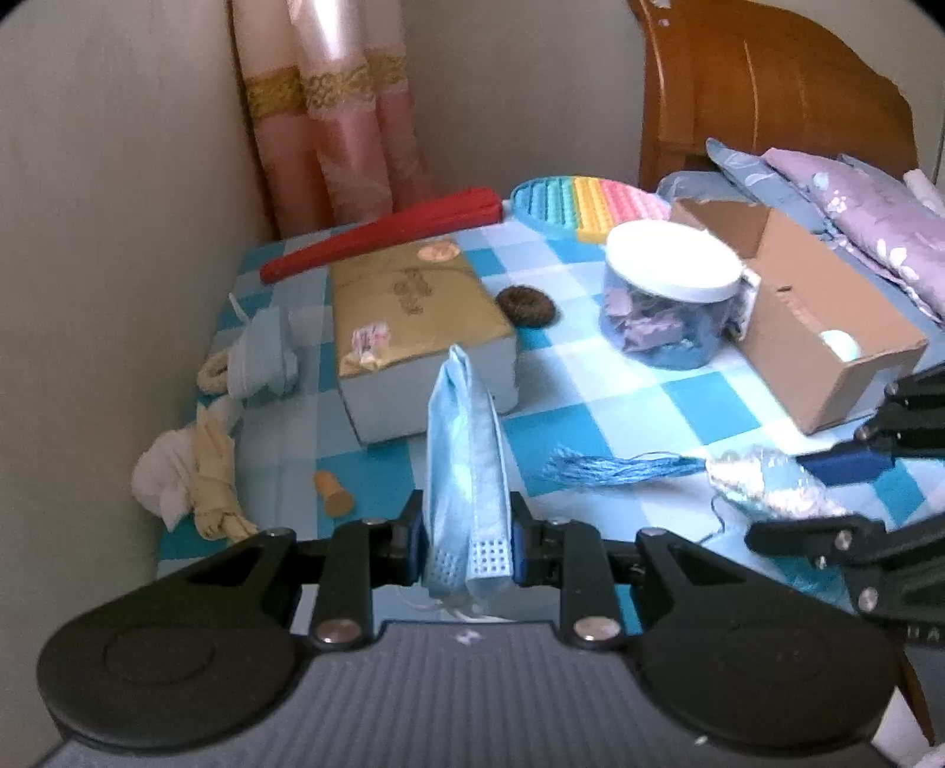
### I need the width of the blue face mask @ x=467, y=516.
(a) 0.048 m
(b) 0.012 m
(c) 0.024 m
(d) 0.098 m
c

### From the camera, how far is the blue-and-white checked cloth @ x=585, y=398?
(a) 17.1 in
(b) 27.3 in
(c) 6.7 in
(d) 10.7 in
d

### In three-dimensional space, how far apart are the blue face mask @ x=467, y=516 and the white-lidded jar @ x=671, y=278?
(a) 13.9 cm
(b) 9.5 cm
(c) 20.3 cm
c

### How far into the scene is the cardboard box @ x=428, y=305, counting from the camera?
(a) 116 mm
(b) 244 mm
b

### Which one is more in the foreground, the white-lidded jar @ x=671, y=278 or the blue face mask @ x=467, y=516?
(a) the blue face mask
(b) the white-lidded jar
a

